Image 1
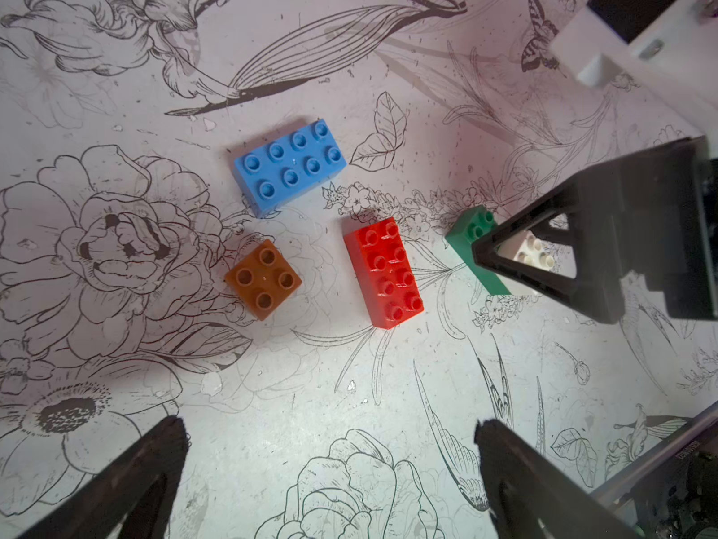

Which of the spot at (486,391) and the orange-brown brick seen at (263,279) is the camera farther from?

Of the spot at (486,391) and the orange-brown brick seen at (263,279), the more remote from the camera is the spot at (486,391).

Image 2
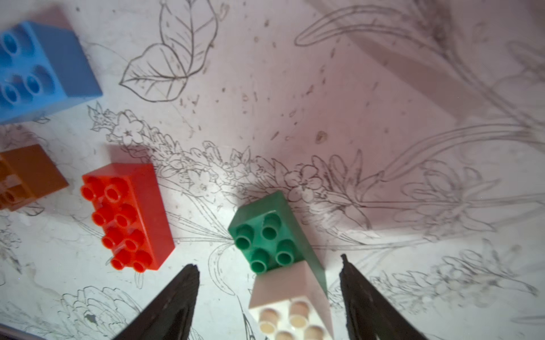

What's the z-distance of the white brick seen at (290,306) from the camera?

The white brick seen at (290,306) lies at roughly 3.5 inches from the camera.

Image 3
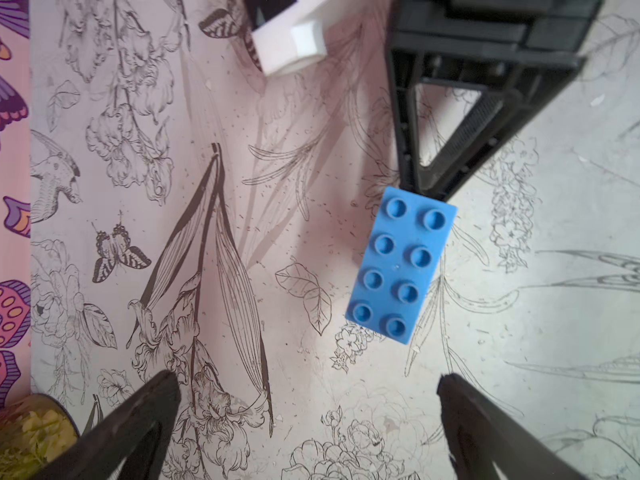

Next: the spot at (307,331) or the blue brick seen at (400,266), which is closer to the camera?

Of the blue brick seen at (400,266) and the spot at (307,331), the one nearer the lens is the blue brick seen at (400,266).

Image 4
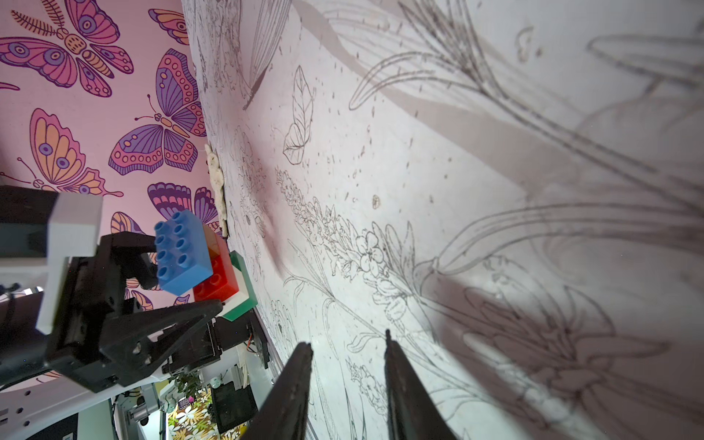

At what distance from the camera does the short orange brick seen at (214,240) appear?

The camera is separated from the short orange brick seen at (214,240) by 9.4 inches.

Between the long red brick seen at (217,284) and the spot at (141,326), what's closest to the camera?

Looking at the long red brick seen at (217,284) and the spot at (141,326), what sits nearer the lens is the spot at (141,326).

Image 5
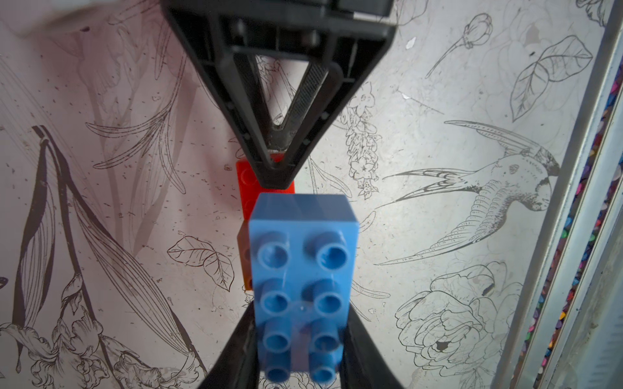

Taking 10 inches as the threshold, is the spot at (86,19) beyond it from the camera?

no

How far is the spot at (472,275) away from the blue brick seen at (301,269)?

The estimated distance from the blue brick seen at (301,269) to the spot at (472,275) is 9.3 inches.

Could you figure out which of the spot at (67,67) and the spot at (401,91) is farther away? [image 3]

Of the spot at (67,67) and the spot at (401,91), the one farther from the camera is the spot at (67,67).

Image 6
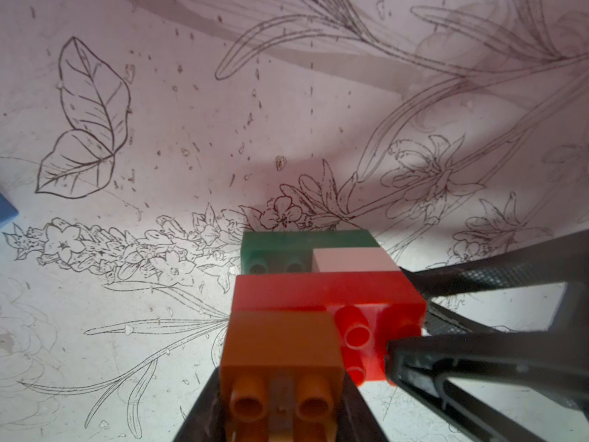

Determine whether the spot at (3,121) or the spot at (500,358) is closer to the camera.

Weighing the spot at (3,121) against the spot at (500,358) for camera distance, the nearer is the spot at (500,358).

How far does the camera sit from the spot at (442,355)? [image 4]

The scene depth at the spot at (442,355) is 3.8 inches.

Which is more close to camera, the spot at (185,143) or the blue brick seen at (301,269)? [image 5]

Between the spot at (185,143) and the blue brick seen at (301,269), the one closer to the camera is the blue brick seen at (301,269).

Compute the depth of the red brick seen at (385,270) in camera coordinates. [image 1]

Looking through the camera, the red brick seen at (385,270) is about 7.9 inches away.

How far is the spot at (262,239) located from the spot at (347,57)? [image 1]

Going straight from the spot at (262,239) to the spot at (347,57) covers 5.7 inches.

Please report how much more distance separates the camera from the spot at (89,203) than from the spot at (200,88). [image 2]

The camera's distance to the spot at (89,203) is greater than its distance to the spot at (200,88) by 1.7 inches.

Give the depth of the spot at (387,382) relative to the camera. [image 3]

From the lens, the spot at (387,382) is about 9.1 inches away.

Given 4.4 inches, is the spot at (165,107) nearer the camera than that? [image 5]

no

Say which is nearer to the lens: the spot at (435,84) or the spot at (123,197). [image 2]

The nearer to the camera, of the spot at (435,84) and the spot at (123,197), is the spot at (435,84).

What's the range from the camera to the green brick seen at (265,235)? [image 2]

The green brick seen at (265,235) has a depth from the camera of 3.8 inches.

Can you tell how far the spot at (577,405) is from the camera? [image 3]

From where the picture was taken, the spot at (577,405) is about 7.7 inches away.

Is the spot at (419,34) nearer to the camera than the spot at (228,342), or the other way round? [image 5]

Between the spot at (419,34) and the spot at (228,342), the nearer to the camera turns out to be the spot at (228,342).

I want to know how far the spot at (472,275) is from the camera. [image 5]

The scene depth at the spot at (472,275) is 8.6 inches.

